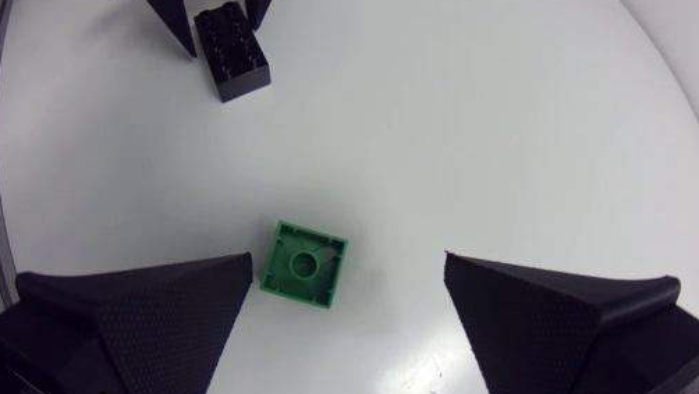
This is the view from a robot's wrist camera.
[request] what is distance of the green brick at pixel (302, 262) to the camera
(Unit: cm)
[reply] 13.7 centimetres.
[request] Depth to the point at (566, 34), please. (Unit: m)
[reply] 0.245 metres.
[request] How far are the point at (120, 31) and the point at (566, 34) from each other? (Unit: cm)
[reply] 41.6 centimetres.
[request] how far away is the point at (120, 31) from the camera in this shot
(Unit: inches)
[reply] 6.6 inches.
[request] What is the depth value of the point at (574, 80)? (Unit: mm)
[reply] 226 millimetres.
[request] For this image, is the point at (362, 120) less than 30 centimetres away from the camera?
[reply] Yes.
